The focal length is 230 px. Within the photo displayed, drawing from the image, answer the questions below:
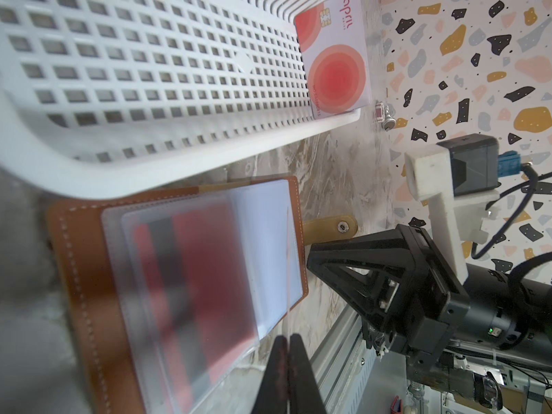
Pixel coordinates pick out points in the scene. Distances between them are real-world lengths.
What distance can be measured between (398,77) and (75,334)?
78.9 cm

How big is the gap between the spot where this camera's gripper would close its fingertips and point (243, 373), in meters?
0.082

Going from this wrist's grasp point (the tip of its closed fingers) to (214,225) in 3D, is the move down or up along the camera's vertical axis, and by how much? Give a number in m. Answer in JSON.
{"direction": "up", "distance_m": 0.045}

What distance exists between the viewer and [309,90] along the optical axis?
0.777ft

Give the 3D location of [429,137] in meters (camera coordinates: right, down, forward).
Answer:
(0.421, -0.177, 0.622)

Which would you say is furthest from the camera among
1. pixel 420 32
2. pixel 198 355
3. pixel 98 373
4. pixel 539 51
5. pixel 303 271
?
pixel 420 32

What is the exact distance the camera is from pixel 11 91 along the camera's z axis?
3.12 inches

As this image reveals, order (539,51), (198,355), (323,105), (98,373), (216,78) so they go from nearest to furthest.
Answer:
(98,373) < (198,355) < (216,78) < (323,105) < (539,51)

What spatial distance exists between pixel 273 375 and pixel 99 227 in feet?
0.260

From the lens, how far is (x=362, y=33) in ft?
0.685

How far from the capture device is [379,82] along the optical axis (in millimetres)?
536

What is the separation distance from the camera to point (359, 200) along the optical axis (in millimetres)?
374

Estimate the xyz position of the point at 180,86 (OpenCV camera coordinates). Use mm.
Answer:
(-48, -57, 123)

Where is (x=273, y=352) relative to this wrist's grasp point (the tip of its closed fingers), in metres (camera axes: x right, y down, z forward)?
(-0.005, -0.006, -0.010)

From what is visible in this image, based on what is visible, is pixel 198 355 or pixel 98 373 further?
pixel 198 355

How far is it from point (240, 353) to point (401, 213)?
2.229 feet

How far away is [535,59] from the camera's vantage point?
19.50 inches

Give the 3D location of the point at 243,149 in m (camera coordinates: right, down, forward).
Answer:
(-0.014, -0.023, 0.103)

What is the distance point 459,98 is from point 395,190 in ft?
0.853

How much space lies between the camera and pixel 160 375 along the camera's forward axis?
10.3 centimetres

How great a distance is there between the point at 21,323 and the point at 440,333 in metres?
0.204

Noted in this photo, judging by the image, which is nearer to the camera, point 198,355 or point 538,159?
point 198,355

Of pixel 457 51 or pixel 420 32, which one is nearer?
pixel 457 51

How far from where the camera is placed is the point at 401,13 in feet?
2.035

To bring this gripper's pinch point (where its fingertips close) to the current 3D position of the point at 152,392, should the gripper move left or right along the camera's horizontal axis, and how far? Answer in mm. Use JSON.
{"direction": "left", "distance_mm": 57}

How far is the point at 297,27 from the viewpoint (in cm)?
22.1

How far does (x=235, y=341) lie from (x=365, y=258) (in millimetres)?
111
